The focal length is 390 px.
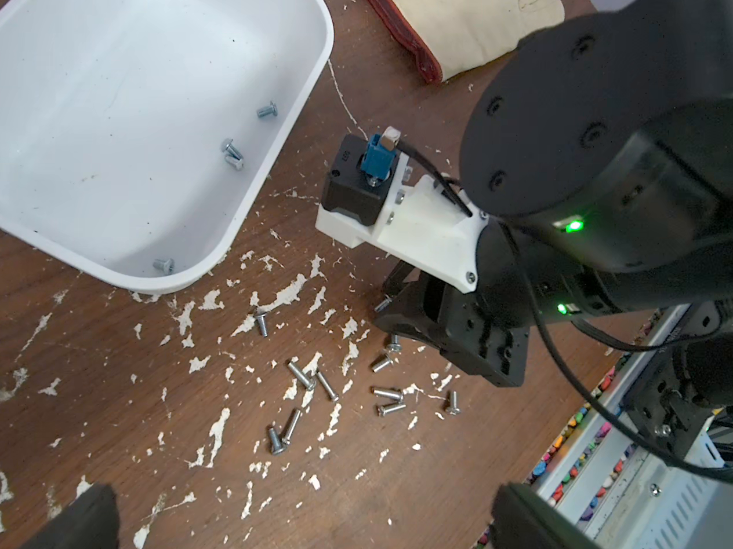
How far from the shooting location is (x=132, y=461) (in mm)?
210

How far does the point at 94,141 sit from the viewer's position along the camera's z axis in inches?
9.48

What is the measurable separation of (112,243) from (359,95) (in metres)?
0.24

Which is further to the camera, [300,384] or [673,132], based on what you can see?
[300,384]

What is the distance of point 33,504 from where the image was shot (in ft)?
0.60

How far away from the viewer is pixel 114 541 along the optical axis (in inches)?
3.36

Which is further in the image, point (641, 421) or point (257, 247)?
point (641, 421)

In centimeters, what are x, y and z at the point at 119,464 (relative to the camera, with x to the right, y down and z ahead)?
(-14.5, 10.5, 20.6)

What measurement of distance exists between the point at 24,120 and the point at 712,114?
0.32m

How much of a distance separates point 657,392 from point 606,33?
1.290ft

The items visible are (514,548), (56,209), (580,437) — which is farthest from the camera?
(580,437)

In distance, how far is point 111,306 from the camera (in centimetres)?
22.4

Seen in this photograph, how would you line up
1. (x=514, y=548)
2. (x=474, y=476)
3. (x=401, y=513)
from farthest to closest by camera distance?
(x=474, y=476)
(x=401, y=513)
(x=514, y=548)

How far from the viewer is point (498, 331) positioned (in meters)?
0.22

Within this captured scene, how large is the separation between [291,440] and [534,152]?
216mm

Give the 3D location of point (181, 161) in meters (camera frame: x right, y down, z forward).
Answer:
(-0.135, -0.077, 0.266)

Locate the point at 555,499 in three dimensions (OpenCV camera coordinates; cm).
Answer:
(14.9, 17.1, 34.3)

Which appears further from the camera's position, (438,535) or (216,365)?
(438,535)

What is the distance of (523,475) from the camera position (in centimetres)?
33.3

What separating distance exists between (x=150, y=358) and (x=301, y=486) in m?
0.13

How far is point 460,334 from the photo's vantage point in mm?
207

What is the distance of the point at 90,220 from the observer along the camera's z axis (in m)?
0.23

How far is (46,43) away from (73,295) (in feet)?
0.48
